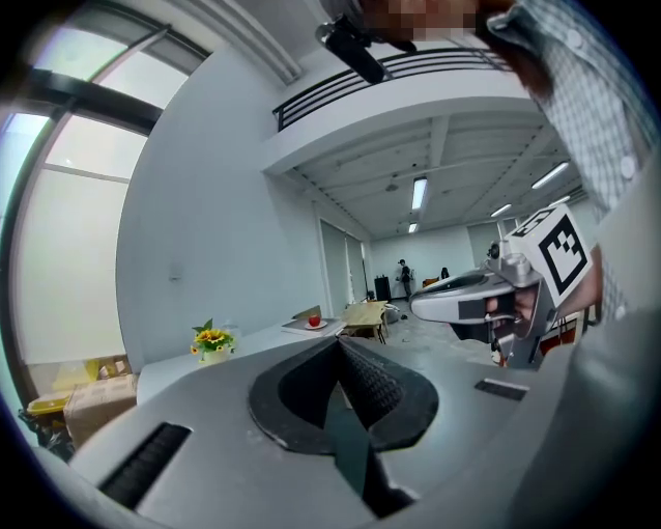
Which is further off, pixel x=395, y=275 or the white table at x=259, y=342? Reply in plain English.
pixel x=395, y=275
What depth does the camera see the small red apple at x=315, y=322 at? Reply in plain English.
About 3.3 ft.
how far the white table at x=259, y=342 from pixel x=312, y=171
Reply in plain English.
About 7.3 ft.
I'm wondering how far the small red apple at x=315, y=322 is from pixel x=383, y=283. Reply in plain English.
16.1 ft
Looking from the camera, how much further away is pixel x=383, y=283 than pixel x=415, y=306? Reply in plain English.
Depth difference is 17.5 ft.
